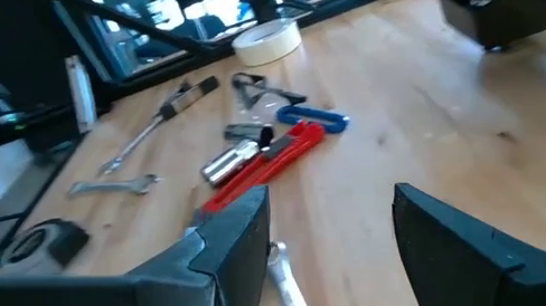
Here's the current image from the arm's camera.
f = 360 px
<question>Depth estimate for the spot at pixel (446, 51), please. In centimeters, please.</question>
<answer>Roughly 42.0 centimeters.</answer>
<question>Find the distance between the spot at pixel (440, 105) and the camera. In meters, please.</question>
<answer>0.343 meters.</answer>
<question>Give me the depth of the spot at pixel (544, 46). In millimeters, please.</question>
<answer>It's roughly 352 millimeters from the lens.</answer>
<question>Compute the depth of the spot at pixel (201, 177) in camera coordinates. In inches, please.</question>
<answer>Roughly 15.8 inches from the viewpoint.</answer>
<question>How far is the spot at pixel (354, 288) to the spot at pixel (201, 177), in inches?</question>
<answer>About 8.8 inches, straight-line.</answer>
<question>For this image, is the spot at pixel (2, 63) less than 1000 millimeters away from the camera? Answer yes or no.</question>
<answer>No.</answer>
